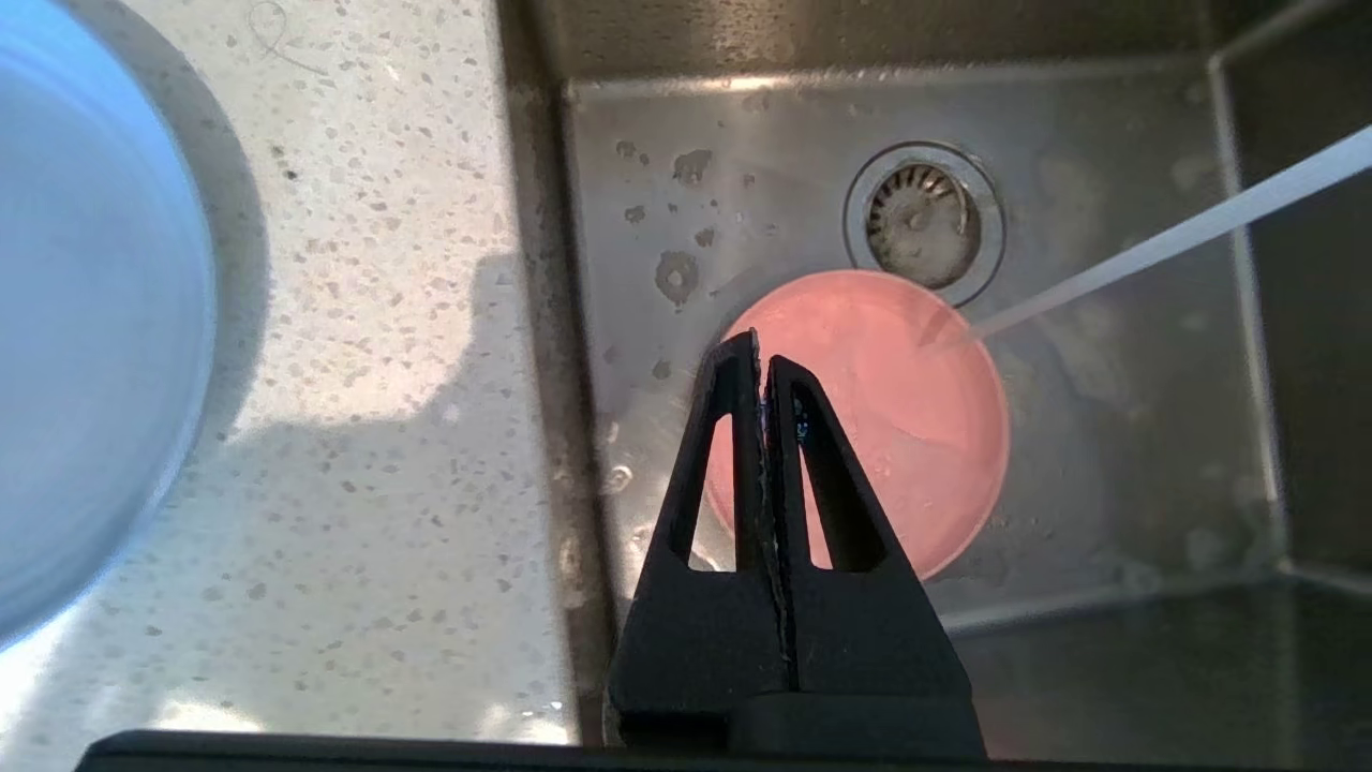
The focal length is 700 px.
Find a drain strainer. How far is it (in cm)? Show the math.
Position in the image: (922, 207)
Opposite edges: (852, 187), (1002, 247)
Size in the image = sqrt((1002 - 852)^2 + (247 - 187)^2) = 162 px
Real size: about 11.3 cm
Depth = focal length * real size / size in the image = 700 * 11.3 / 162 = 48.8 cm
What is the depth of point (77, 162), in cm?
20.4
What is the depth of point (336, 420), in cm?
21.7
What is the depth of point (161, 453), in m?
0.204
